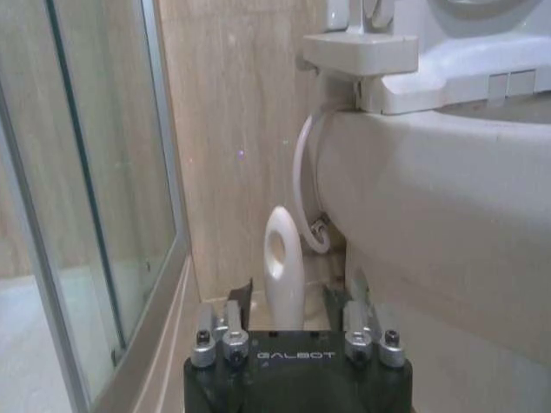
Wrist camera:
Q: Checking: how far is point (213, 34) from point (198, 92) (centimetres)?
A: 10.7 cm
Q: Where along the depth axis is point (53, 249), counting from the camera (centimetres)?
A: 30.7 cm
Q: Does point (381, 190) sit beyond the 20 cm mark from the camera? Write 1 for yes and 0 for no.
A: 1
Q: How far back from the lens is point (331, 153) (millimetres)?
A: 536 mm
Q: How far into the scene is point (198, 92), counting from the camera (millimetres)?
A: 665 mm
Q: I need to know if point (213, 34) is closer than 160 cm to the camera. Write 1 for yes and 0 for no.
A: 1
